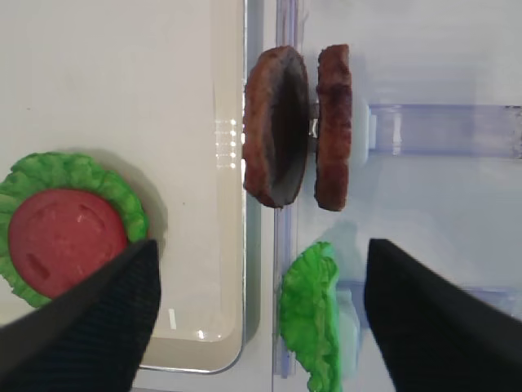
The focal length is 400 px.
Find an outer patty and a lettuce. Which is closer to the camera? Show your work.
Outer patty: at (276, 118), depth ≈ 19.8 cm
Lettuce: at (308, 309), depth ≈ 28.3 cm
Depths: 19.8 < 28.3
Answer: outer patty
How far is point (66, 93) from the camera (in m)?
0.291
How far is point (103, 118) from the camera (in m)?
0.291
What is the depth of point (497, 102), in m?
0.259
